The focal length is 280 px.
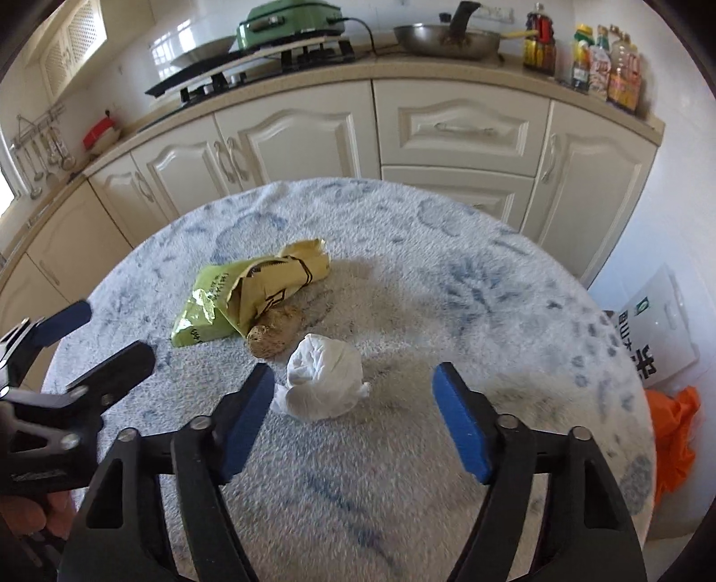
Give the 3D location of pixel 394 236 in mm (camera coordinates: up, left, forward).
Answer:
(41, -31, 193)

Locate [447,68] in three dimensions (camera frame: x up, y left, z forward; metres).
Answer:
(0.439, -0.187, 0.379)

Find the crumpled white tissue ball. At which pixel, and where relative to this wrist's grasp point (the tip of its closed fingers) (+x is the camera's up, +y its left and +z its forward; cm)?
(324,383), offset (0.0, 1.2, -2.0)

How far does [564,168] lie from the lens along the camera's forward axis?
0.471 m

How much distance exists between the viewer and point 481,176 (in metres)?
0.563

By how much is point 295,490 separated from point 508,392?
11.3 centimetres

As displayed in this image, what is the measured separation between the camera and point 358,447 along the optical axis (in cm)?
11.4

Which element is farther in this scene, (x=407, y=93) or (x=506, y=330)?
(x=407, y=93)

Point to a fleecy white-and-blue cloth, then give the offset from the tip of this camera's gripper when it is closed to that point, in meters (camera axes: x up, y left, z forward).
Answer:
[403, 278], offset (0.047, -0.031, 0.040)

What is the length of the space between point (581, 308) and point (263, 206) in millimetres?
273

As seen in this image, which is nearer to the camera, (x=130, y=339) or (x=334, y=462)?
(x=334, y=462)

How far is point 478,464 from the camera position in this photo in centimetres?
6.1

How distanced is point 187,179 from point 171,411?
31.51 inches

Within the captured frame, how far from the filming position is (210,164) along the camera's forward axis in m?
0.641

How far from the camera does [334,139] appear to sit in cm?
56.0

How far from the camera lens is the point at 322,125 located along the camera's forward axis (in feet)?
1.746

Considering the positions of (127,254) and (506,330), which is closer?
(506,330)

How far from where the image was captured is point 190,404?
13.6cm

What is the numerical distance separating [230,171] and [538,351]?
0.781 metres
